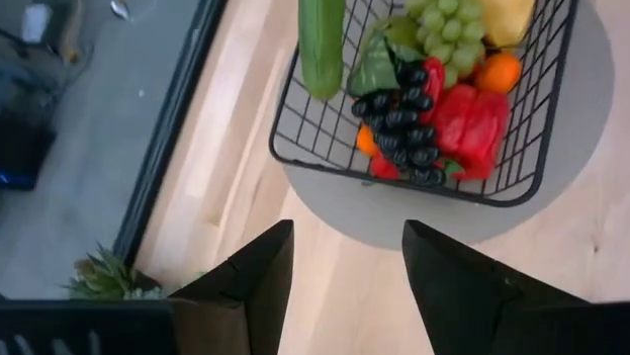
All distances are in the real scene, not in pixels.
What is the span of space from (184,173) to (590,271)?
535mm

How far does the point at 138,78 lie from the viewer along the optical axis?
2.125 metres

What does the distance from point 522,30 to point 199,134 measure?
0.464m

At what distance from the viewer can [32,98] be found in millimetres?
2309

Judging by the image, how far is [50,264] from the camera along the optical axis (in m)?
2.043

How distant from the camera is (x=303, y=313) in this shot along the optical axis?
0.396m

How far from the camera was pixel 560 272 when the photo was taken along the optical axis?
30.1 cm

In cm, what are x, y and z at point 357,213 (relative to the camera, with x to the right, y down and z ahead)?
(5.1, 4.4, 39.7)

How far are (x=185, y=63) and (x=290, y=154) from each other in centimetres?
29.1

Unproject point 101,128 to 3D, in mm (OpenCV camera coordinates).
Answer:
(-1417, -321, 2157)

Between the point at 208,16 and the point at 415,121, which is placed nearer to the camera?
the point at 415,121

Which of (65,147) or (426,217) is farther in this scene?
(65,147)

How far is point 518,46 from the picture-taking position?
35.1cm

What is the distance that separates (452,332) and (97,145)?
254.0 centimetres

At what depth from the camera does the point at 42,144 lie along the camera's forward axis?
93.27 inches

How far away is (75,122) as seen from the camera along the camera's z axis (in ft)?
7.577

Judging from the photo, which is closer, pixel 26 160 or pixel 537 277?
pixel 537 277

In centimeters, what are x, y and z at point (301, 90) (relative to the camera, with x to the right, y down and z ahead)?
(-1.9, -12.6, 47.7)

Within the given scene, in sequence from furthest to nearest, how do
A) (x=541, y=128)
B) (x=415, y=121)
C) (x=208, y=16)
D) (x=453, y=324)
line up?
(x=208, y=16)
(x=541, y=128)
(x=415, y=121)
(x=453, y=324)

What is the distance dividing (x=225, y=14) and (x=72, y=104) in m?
2.426

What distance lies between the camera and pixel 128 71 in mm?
2190

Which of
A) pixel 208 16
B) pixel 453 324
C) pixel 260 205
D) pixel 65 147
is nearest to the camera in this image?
pixel 453 324

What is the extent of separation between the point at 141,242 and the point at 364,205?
1.273ft
